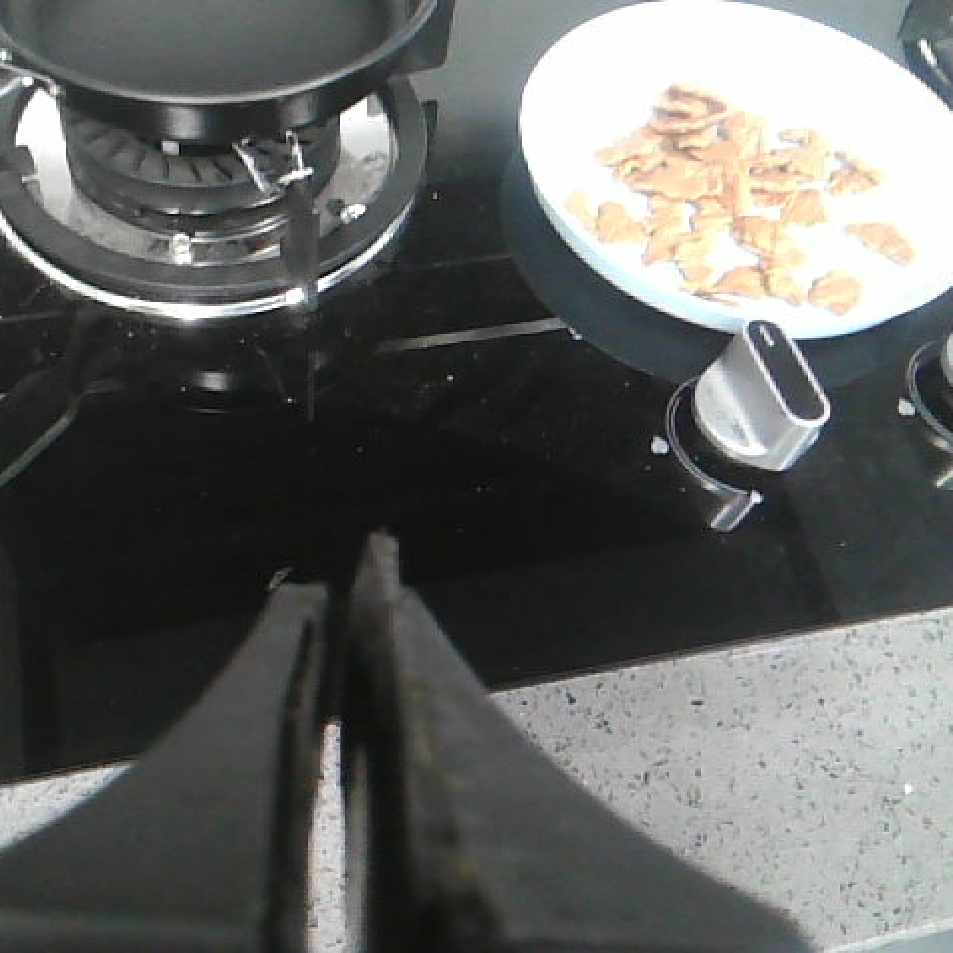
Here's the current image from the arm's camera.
Suppose the silver knob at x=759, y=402 moved straight down the image without any sideways drift. Would it end up in the right half of the frame?
[a] yes
[b] no
[a] yes
If you stood in front of the camera looking at it, would the silver knob be on your right?
[a] no
[b] yes
[a] no
